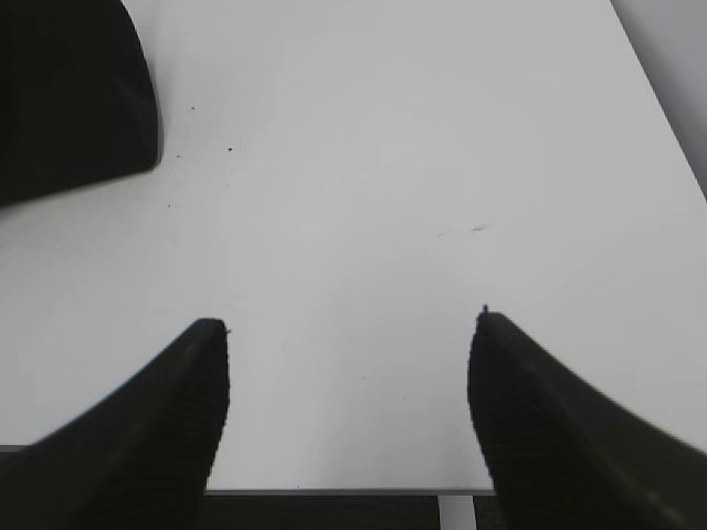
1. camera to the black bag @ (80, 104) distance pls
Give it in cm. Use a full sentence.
The black bag @ (80, 104) lies at roughly 39.1 centimeters from the camera.
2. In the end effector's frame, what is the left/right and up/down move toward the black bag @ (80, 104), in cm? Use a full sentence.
In its own frame, the gripper should go toward the black bag @ (80, 104) by 18.8 centimeters left and 0.3 centimeters up.
